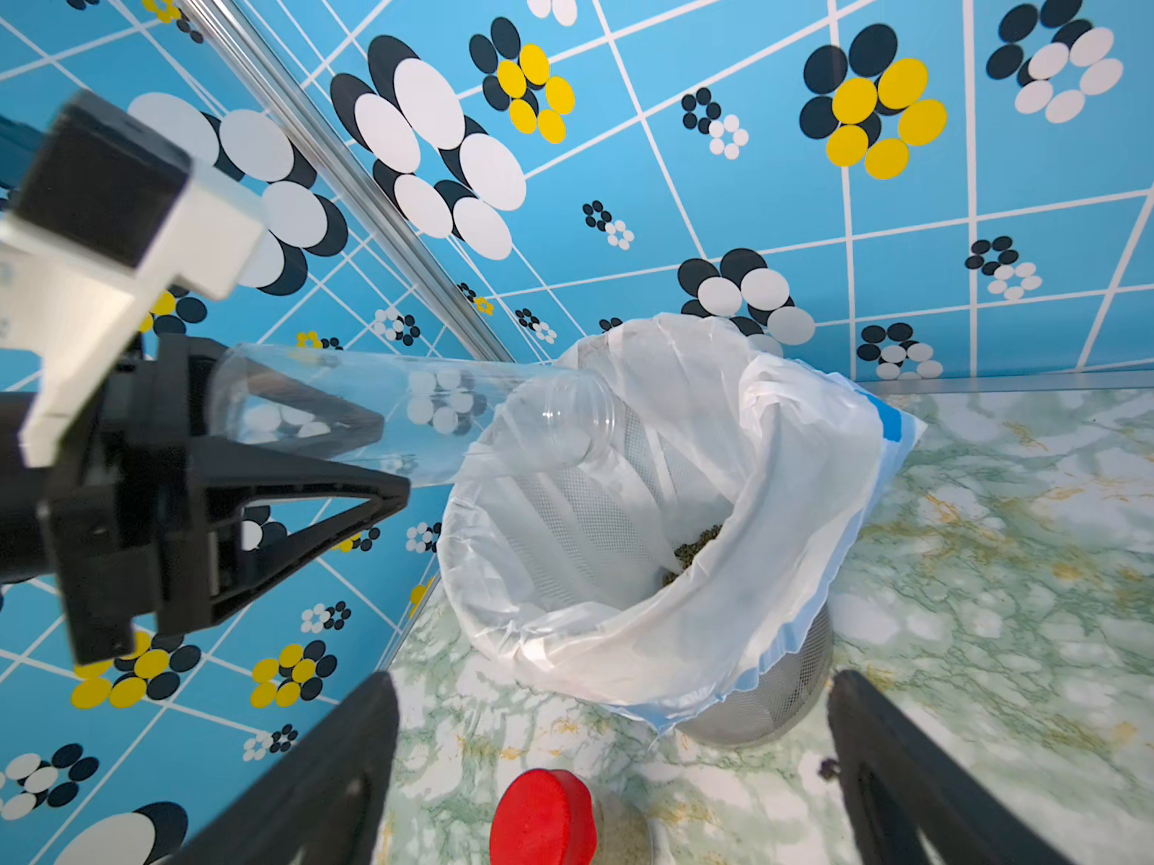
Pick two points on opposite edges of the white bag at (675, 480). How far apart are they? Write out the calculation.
Physical size ~ 20.9 cm
Edge pixels: (557, 691), (751, 346)
Apparent size = sqrt((751 - 557)**2 + (691 - 346)**2) = 396 px
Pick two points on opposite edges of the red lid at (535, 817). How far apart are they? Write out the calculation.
Physical size ~ 6.9 cm
Edge pixels: (495, 817), (593, 817)
Apparent size = 593 - 495 = 98 px
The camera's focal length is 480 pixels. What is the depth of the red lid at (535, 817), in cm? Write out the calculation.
Distance = focal length * physical size / apparent size = 480 * 6.9 / 98 = 33.8 cm
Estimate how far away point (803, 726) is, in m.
0.396
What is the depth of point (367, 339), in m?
0.699
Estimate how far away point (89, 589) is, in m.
0.145
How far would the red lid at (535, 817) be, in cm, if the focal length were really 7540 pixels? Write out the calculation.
Distance = focal length * physical size / apparent size = 7540 * 6.9 / 98 = 530.9 cm
